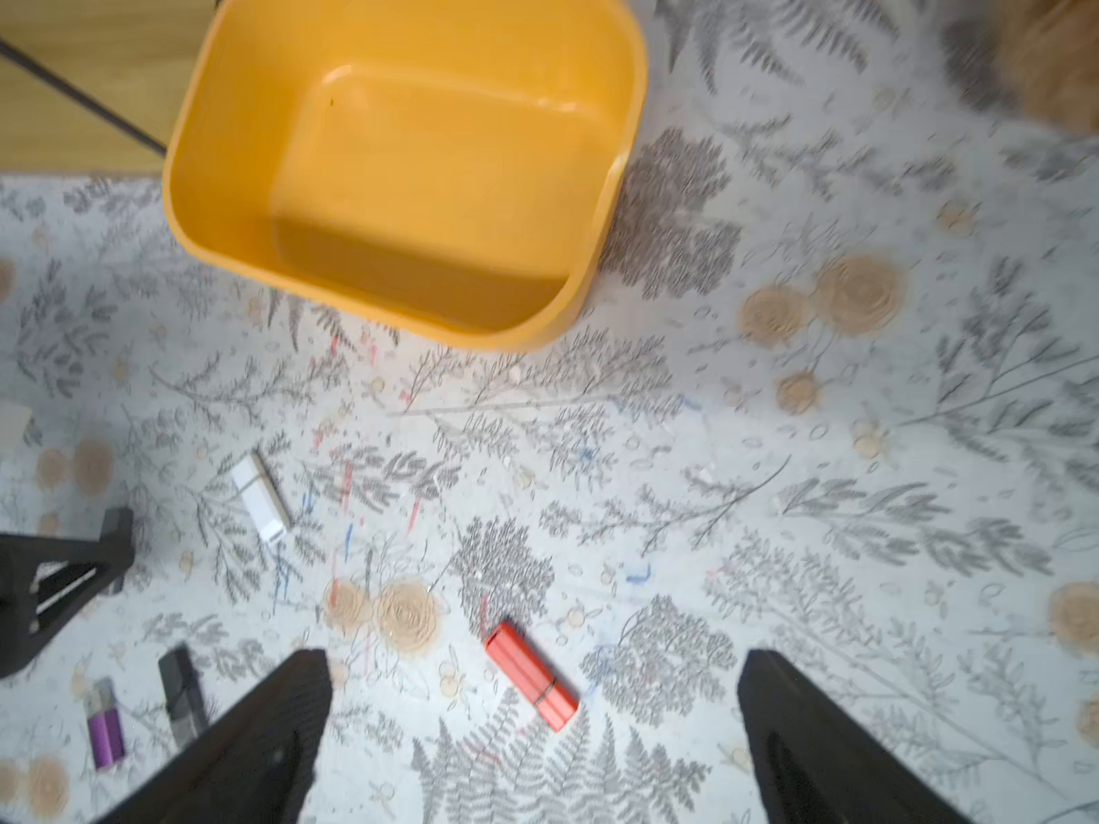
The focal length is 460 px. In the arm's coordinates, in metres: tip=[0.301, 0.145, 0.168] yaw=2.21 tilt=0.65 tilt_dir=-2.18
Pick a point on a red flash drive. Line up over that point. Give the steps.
Red flash drive: pixel (510, 654)
Spot straight below the gripper: (604, 559)
Offset right in the image ≈ -0.050 m
Offset up in the image ≈ -0.047 m
Image right, in the arm's axes = (cos(yaw), sin(yaw)) = (cos(2.21), sin(2.21)) = (-0.597, 0.803)
Image up, in the arm's axes = (-sin(yaw), cos(yaw)) = (-0.803, -0.597)
Move = offset right × image right + offset up × image up = -0.050 × (-0.597, 0.803) + (-0.047) × (-0.803, -0.597) = (0.068, -0.012) m
New position = tip + move = (0.301, 0.145) + (0.068, -0.012) = (0.369, 0.133) m
Distance to move = √(0.068² + (-0.012)²) = 0.069 m
Lined up to begin with (within 0.02 m)? 0.069 ≥ 0.02, so no
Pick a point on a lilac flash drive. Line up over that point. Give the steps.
Lilac flash drive: pixel (98, 702)
Spot straight below the gripper: (604, 559)
Offset right in the image ≈ -0.340 m
Offset up in the image ≈ -0.102 m
Image right, in the arm's axes = (cos(yaw), sin(yaw)) = (cos(2.21), sin(2.21)) = (-0.597, 0.803)
Image up, in the arm's axes = (-sin(yaw), cos(yaw)) = (-0.803, -0.597)
Move = offset right × image right + offset up × image up = -0.340 × (-0.597, 0.803) + (-0.102) × (-0.803, -0.597) = (0.285, -0.212) m
New position = tip + move = (0.301, 0.145) + (0.285, -0.212) = (0.586, -0.067) m
Distance to move = √(0.285² + (-0.212)²) = 0.355 m
Lined up to begin with (within 0.02 m)? 0.355 ≥ 0.02, so no
